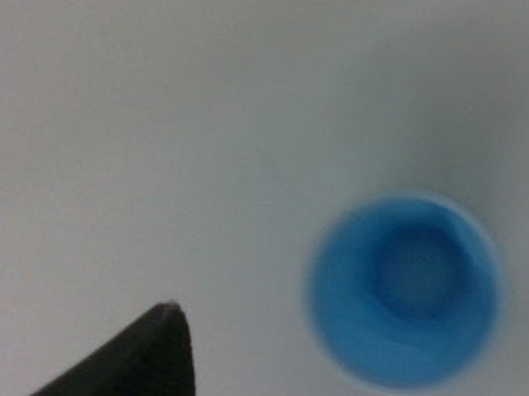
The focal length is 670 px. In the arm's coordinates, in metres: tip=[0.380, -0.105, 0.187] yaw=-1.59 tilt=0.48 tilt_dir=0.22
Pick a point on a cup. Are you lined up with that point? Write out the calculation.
Cup: at (405, 290)
Going straight down, the gripper lands at: (420, 302)
Offset right in the picture ≈ -0.007 m
Offset up in the picture ≈ 0.006 m
Picture right, in the arm's axes = (cos(yaw), sin(yaw)) = (cos(-1.59), sin(-1.59)) = (-0.019, -1.000)
Picture up, in the arm's axes = (-sin(yaw), cos(yaw)) = (1.000, -0.019)
Move = offset right × picture right + offset up × picture up = -0.007 × (-0.019, -1.000) + 0.006 × (1.000, -0.019) = (0.006, 0.007) m
Target = tip + move = (0.380, -0.105) + (0.006, 0.007) = (0.386, -0.098) m
Distance to move = √(0.006² + 0.007²) = 0.009 m
Lined up (within 0.02 m)? 0.009 < 0.02, so yes
